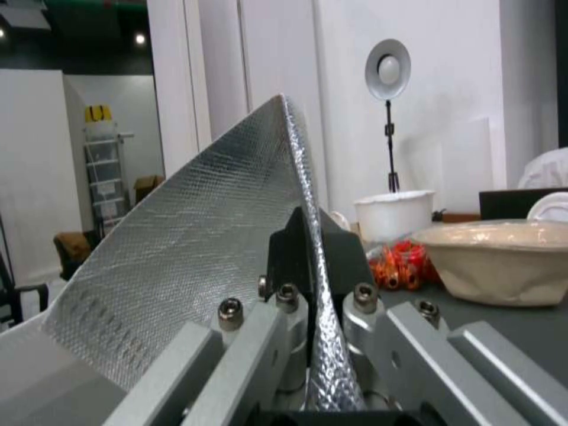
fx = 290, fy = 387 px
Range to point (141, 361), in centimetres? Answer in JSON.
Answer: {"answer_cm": 16.9}
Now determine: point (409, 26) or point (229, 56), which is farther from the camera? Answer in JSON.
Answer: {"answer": "point (229, 56)"}
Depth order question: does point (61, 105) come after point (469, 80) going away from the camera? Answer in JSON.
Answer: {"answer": true}
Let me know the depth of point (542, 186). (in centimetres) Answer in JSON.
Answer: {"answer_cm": 68.6}
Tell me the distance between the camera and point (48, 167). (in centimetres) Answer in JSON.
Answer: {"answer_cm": 270.9}
